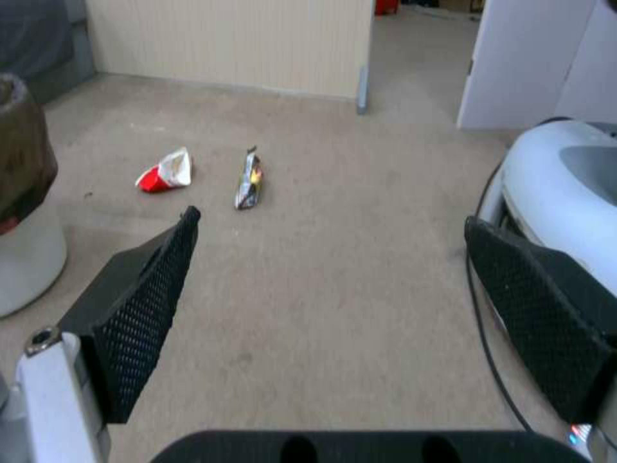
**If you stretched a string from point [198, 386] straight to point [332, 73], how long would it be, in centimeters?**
That's roughly 116.1 cm.

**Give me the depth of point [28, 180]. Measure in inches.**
Maybe 20.5 in.

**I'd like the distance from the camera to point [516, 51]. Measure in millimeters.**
I'd say 1146 mm.

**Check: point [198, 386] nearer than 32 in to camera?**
yes

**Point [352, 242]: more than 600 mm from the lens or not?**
yes

